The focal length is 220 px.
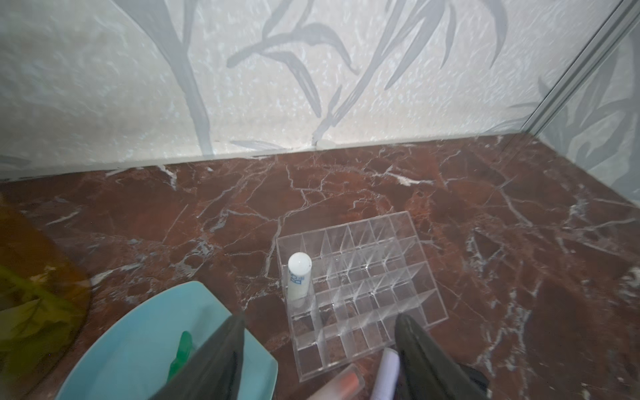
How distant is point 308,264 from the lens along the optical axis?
6.94 inches

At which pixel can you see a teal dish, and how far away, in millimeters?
(138, 346), 201 millimeters

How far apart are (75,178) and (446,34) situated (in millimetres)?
625

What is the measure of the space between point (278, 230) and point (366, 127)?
0.296m

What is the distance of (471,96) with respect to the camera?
504mm

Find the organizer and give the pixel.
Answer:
(398, 277)

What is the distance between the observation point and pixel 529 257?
31.8cm

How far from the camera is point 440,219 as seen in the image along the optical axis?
0.347 metres

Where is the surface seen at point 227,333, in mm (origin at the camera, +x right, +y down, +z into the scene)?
(-33, 45, 81)

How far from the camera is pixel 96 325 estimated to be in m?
0.210

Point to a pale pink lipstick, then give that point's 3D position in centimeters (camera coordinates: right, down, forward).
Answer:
(341, 381), at (2.0, 14.6, 19.1)

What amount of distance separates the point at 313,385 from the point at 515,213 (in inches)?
15.74

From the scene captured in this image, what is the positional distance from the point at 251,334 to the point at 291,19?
1.226ft

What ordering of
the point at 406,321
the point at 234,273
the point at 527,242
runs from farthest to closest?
the point at 527,242
the point at 234,273
the point at 406,321

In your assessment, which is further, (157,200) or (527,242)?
(527,242)

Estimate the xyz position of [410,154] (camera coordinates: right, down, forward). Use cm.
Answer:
(18.4, -8.3, 45.0)

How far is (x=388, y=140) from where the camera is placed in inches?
19.95

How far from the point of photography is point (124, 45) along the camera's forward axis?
0.924 feet

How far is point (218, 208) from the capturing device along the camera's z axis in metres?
0.312

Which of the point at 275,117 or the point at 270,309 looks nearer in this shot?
the point at 270,309
